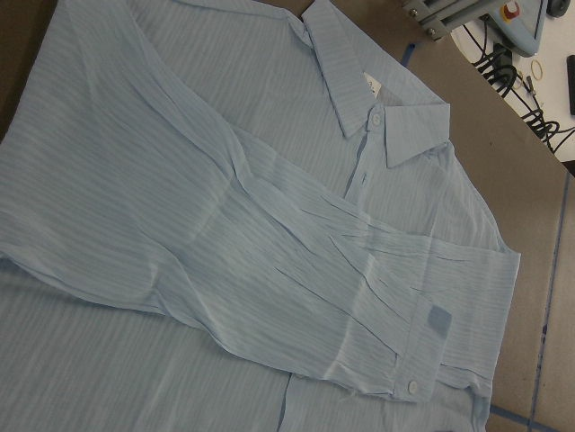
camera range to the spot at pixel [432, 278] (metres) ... 0.470
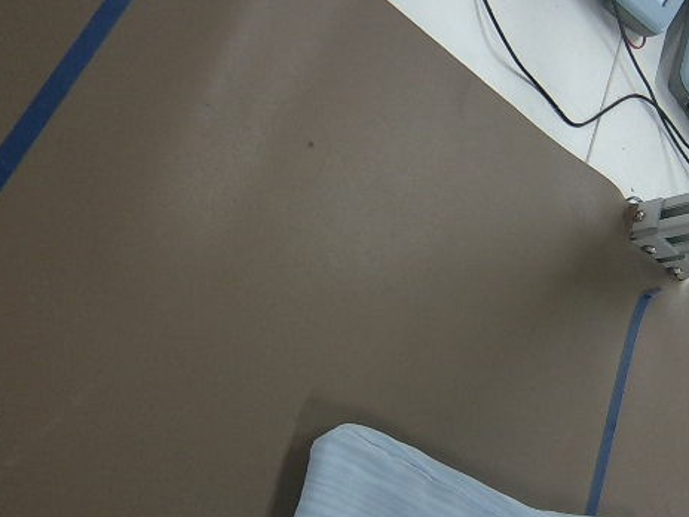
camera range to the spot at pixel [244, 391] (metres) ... 0.341
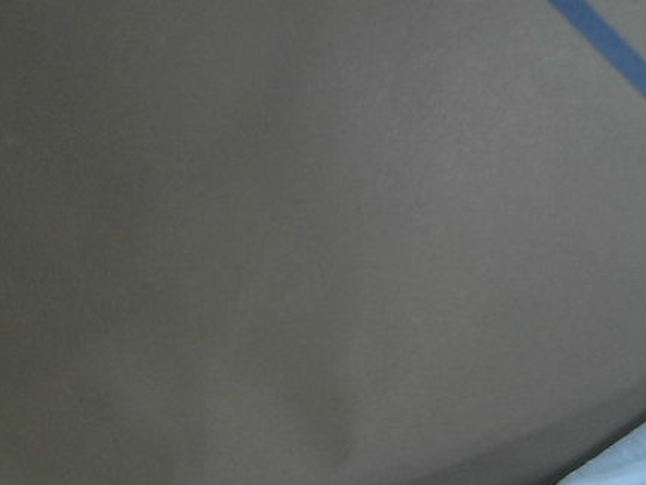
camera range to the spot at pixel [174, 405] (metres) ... 0.182
